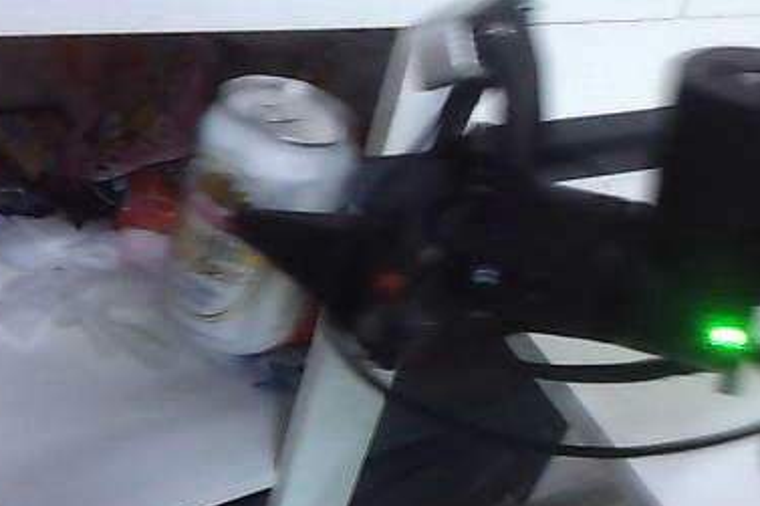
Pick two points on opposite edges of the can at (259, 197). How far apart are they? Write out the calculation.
Physical size ≈ 13.2 cm
Edge pixels: (208, 351), (298, 82)
Size in the image = √((298 − 208)² + (351 − 82)²) = 284 px
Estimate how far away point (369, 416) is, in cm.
71.6
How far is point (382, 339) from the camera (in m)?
0.331
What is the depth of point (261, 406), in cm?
77.0
